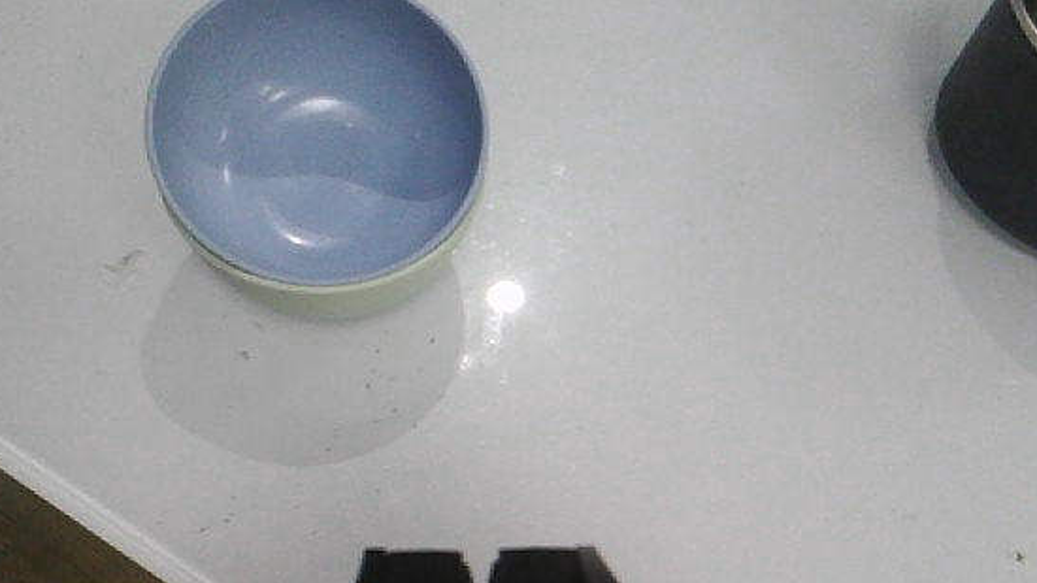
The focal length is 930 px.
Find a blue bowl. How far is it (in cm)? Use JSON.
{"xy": [315, 125], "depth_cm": 42.1}
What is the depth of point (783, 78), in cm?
50.5
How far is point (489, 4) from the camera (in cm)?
51.7
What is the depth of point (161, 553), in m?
0.365
